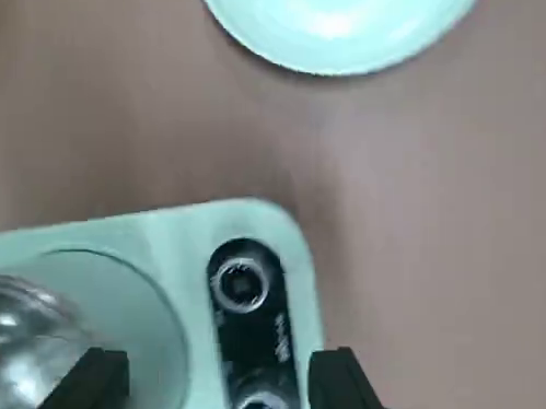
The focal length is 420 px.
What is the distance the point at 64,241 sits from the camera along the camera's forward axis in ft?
0.913

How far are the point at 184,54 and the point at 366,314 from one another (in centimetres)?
23.8

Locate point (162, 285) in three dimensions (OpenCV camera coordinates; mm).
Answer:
(-73, 54, 274)

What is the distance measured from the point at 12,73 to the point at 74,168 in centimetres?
9.1

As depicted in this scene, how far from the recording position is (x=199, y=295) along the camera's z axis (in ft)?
0.892

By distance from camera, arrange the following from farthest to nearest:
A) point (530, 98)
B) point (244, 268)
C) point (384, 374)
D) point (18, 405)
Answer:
point (384, 374), point (530, 98), point (244, 268), point (18, 405)

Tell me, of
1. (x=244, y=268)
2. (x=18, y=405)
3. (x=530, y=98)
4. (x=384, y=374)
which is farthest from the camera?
(x=384, y=374)

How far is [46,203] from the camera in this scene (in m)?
0.335

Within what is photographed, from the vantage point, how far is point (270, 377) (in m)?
0.268

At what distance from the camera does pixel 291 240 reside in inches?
10.50

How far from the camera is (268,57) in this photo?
0.284 meters

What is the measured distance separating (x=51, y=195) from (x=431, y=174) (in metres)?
0.294

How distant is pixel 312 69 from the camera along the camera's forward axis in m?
0.285

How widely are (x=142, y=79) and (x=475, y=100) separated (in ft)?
0.787

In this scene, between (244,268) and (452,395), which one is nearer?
(244,268)

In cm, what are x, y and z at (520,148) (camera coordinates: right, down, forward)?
(17.0, -3.8, 30.2)

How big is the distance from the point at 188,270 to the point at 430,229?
175 millimetres

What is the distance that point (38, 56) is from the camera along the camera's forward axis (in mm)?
326

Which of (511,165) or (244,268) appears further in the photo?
(511,165)

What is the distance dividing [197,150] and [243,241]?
93 mm

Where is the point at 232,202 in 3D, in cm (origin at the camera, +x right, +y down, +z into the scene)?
(-2.6, -0.1, 26.9)

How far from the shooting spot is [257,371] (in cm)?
27.1

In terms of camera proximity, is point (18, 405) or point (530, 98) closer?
point (18, 405)
